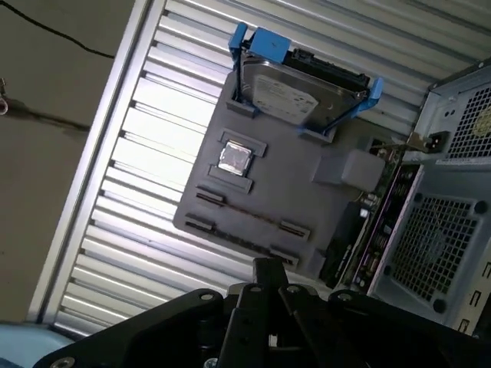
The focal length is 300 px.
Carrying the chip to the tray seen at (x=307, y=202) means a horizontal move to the right in the frame.
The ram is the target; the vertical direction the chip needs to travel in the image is down.
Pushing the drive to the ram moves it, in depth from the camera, farther
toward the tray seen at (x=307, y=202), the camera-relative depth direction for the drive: farther
